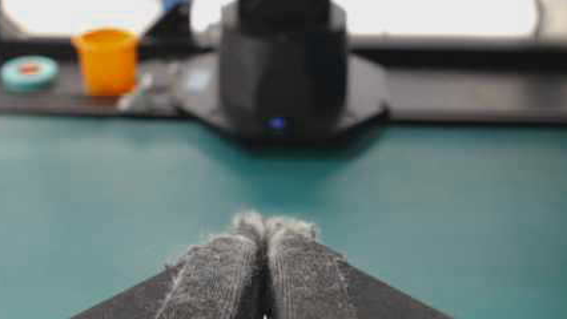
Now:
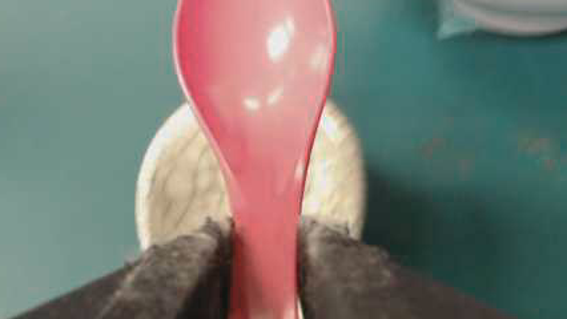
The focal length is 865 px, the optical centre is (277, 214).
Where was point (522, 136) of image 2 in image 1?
out of view
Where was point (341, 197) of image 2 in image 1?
out of view
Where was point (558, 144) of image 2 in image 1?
out of view
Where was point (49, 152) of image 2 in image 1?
out of view
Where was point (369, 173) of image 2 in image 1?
out of view
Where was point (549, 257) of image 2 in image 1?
out of view
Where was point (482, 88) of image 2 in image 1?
out of view
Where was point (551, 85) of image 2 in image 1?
out of view
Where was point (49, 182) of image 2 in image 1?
out of view
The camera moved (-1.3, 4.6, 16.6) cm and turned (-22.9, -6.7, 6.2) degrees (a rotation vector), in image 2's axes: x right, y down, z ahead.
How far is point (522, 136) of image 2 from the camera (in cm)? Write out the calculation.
Same point in image 1: out of view, so can't triangulate
Depth ~ 25.8 cm
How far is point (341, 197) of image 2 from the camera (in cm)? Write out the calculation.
Same point in image 1: out of view, so can't triangulate
Depth ~ 22.8 cm
